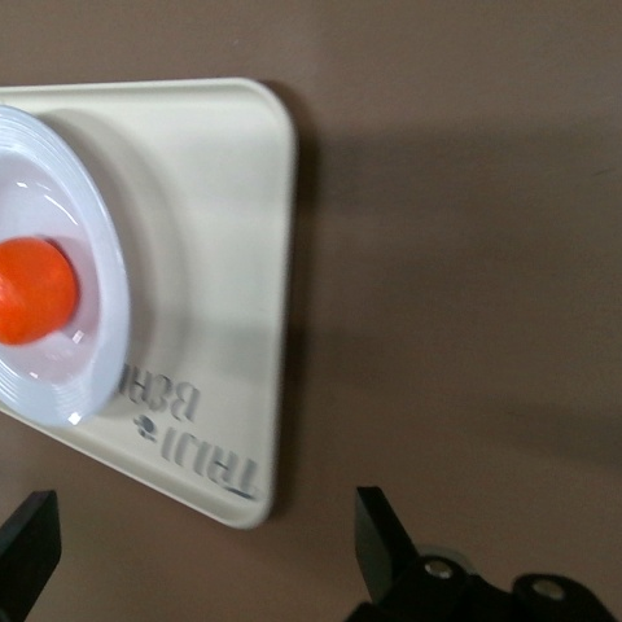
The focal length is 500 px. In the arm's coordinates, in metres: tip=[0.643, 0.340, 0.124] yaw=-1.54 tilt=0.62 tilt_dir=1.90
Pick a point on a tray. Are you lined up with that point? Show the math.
Tray: at (191, 158)
Going straight down, the gripper lands at: (353, 369)
Offset right in the picture ~ -0.101 m
Offset up in the picture ~ 0.108 m
Picture right, in the arm's axes = (cos(yaw), sin(yaw)) = (cos(-1.54), sin(-1.54)) = (0.031, -1.000)
Picture up, in the arm's axes = (-sin(yaw), cos(yaw)) = (1.000, 0.031)
Move = offset right * picture right + offset up * picture up = -0.101 * (0.031, -1.000) + 0.108 * (1.000, 0.031) = (0.105, 0.104) m
Target = tip + move = (0.643, 0.340) + (0.105, 0.104) = (0.748, 0.444) m
Length of the move = sqrt(0.105**2 + 0.104**2) = 0.148 m
Lined up (within 0.02 m)? 0.148 >= 0.02, so no
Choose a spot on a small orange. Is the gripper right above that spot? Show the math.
Small orange: at (21, 281)
Going straight down, the gripper lands at: (353, 369)
Offset right in the picture ~ -0.199 m
Offset up in the picture ~ 0.035 m
Picture right, in the arm's axes = (cos(yaw), sin(yaw)) = (cos(-1.54), sin(-1.54)) = (0.031, -1.000)
Picture up, in the arm's axes = (-sin(yaw), cos(yaw)) = (1.000, 0.031)
Move = offset right * picture right + offset up * picture up = -0.199 * (0.031, -1.000) + 0.035 * (1.000, 0.031) = (0.029, 0.200) m
Target = tip + move = (0.643, 0.340) + (0.029, 0.200) = (0.672, 0.540) m
Length of the move = sqrt(0.029**2 + 0.200**2) = 0.202 m
Lined up (within 0.02 m)? 0.202 >= 0.02, so no
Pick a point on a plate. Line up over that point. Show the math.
Plate: at (7, 180)
Going straight down, the gripper lands at: (353, 369)
Offset right in the picture ~ -0.245 m
Offset up in the picture ~ 0.096 m
Picture right, in the arm's axes = (cos(yaw), sin(yaw)) = (cos(-1.54), sin(-1.54)) = (0.031, -1.000)
Picture up, in the arm's axes = (-sin(yaw), cos(yaw)) = (1.000, 0.031)
Move = offset right * picture right + offset up * picture up = -0.245 * (0.031, -1.000) + 0.096 * (1.000, 0.031) = (0.088, 0.248) m
Target = tip + move = (0.643, 0.340) + (0.088, 0.248) = (0.731, 0.588) m
Length of the move = sqrt(0.088**2 + 0.248**2) = 0.263 m
Already lined up (within 0.02 m)? 0.263 >= 0.02, so no
